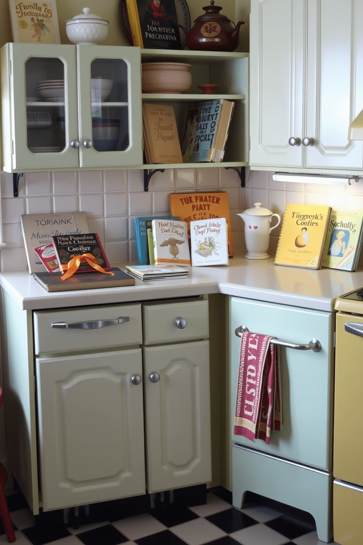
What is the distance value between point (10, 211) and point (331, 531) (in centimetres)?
171

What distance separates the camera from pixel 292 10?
2576 millimetres

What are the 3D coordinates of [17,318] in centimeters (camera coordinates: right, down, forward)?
(-59, 17, 252)

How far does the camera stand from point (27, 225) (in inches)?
111

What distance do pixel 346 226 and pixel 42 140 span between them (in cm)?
123

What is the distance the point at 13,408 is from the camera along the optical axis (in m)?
2.73

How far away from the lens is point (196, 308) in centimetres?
257

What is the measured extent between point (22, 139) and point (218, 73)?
1004 millimetres

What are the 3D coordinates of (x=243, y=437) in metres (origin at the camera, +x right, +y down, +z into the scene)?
(0.23, 0.62, 2.61)

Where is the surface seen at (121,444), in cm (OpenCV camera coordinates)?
(-22, 62, 253)

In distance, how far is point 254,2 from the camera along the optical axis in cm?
271

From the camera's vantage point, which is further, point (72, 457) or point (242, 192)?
point (242, 192)

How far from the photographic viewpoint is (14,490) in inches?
114

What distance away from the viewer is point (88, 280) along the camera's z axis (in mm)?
2497

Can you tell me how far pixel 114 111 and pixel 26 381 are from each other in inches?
41.9

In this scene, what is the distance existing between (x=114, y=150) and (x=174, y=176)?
49cm

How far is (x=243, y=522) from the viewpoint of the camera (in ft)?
8.54

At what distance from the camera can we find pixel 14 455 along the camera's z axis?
2.82 metres

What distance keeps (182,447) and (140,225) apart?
0.94m

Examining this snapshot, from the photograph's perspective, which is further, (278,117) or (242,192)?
(242,192)
